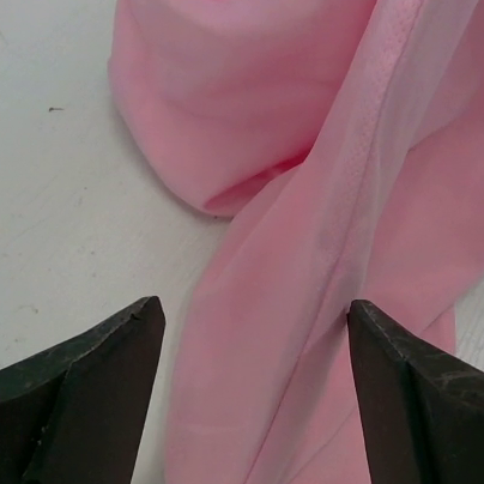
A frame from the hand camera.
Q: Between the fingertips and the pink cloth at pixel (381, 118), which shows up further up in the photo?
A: the pink cloth at pixel (381, 118)
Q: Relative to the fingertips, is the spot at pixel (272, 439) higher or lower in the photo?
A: lower
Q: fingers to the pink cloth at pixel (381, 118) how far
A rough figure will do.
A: 3 inches
